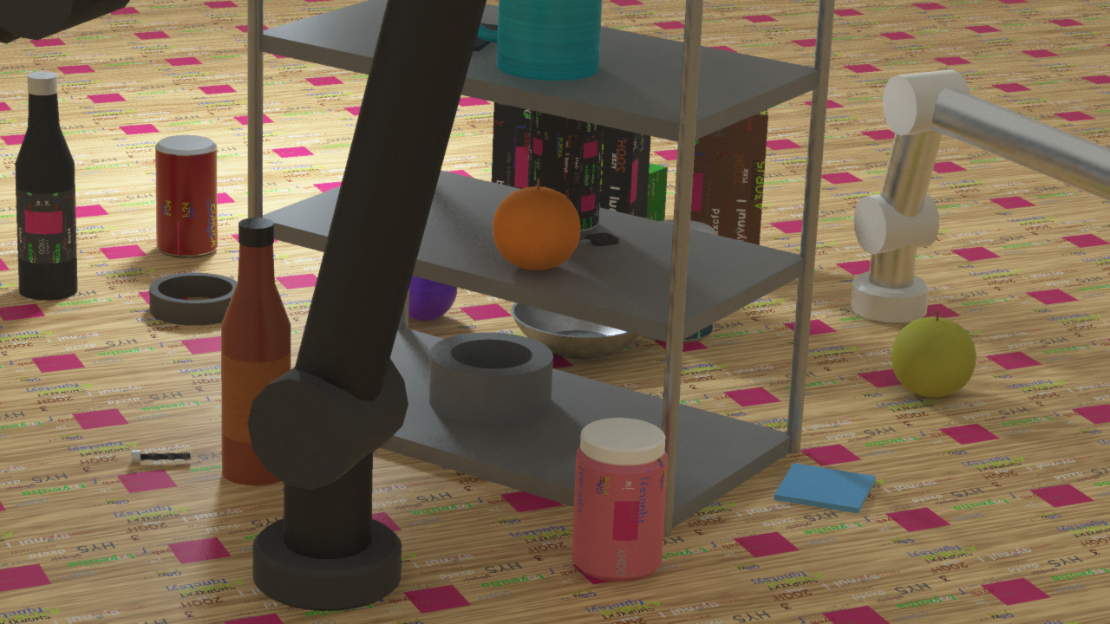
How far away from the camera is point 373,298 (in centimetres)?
202.0

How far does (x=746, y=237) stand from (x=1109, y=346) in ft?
1.326

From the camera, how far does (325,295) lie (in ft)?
6.661

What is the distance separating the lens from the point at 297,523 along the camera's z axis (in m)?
2.102

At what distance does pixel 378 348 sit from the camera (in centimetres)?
204.7

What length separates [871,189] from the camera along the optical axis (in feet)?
10.543

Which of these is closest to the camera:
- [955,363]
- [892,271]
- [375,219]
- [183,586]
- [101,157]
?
[375,219]

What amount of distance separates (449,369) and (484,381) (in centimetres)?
3.5

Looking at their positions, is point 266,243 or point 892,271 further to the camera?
point 892,271

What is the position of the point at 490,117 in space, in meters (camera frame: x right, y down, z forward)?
(-0.084, -0.252, 3.445)

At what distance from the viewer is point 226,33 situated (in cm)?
380.1

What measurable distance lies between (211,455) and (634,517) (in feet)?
1.445

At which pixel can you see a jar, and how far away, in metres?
[619,499], 2.136 metres

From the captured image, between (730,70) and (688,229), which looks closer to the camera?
(688,229)

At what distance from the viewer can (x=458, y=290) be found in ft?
9.232

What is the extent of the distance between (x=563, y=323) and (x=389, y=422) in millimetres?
624

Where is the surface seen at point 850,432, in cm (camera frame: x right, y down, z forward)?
(27.6, 11.2, 248.8)

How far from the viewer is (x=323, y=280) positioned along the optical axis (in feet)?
6.669
